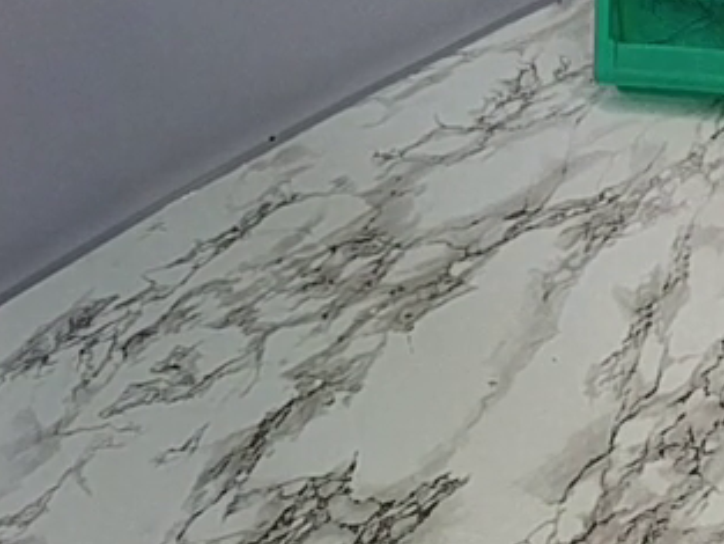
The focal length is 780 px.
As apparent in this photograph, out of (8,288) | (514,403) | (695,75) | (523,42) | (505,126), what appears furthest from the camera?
(523,42)

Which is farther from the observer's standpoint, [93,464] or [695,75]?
[695,75]

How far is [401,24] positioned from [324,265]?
0.249 metres

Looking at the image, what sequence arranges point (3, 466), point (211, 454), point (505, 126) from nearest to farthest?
point (211, 454)
point (3, 466)
point (505, 126)

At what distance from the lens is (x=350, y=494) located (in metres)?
0.366

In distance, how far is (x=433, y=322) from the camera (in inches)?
16.79

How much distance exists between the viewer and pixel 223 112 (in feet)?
1.924

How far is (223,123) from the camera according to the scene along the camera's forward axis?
59.1cm

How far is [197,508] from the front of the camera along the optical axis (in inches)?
14.96

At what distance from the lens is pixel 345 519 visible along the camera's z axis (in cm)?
35.6

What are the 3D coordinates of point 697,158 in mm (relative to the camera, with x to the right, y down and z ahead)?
(212, -70, 459)

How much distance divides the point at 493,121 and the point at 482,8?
0.164 meters

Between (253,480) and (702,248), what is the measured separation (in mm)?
274

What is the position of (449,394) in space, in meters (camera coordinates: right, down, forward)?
(0.045, 0.062, 0.391)

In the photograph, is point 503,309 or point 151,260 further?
point 151,260

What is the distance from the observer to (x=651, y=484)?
0.326 meters

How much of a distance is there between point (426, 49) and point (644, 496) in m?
0.437

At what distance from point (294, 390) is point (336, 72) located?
298mm

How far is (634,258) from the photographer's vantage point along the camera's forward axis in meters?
0.420

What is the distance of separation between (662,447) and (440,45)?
423 millimetres

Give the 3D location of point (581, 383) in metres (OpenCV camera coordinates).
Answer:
(0.109, 0.055, 0.374)

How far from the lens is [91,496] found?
402 mm

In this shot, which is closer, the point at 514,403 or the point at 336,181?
the point at 514,403
